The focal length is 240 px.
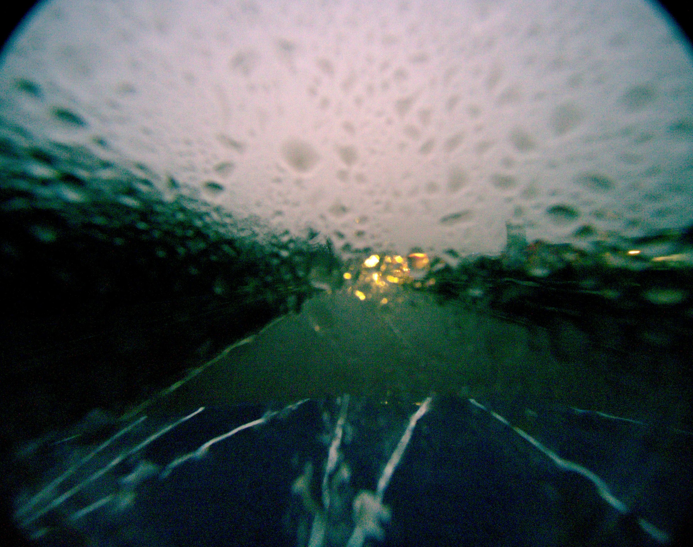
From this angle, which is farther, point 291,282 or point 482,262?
point 291,282

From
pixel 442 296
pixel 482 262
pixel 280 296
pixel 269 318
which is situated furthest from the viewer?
pixel 482 262

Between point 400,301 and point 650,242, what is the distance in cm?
1160

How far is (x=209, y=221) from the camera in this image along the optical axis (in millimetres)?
48262

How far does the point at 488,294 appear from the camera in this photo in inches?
403

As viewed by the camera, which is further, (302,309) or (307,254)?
(307,254)

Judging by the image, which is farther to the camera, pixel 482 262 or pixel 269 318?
pixel 482 262

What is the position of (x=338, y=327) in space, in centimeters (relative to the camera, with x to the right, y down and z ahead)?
(-30, 163, 772)

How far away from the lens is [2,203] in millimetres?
19929

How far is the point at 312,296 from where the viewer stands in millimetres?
18059

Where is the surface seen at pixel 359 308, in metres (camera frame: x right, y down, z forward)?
(0.58, 1.60, 11.91)

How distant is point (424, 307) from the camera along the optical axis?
38.4 ft

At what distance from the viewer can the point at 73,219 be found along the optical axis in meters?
25.4

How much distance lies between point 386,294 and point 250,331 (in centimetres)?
1272

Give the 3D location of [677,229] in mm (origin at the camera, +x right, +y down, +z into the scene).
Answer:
(89344, -12658, 65956)

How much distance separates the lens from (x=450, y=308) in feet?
35.9

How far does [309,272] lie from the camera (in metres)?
70.5

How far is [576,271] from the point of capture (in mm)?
27053

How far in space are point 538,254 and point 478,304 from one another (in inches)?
2576

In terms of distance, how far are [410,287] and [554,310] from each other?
1856cm

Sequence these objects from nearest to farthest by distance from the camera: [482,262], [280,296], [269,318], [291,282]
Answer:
[269,318]
[280,296]
[482,262]
[291,282]

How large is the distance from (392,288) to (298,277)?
127 feet

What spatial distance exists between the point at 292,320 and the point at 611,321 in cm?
879
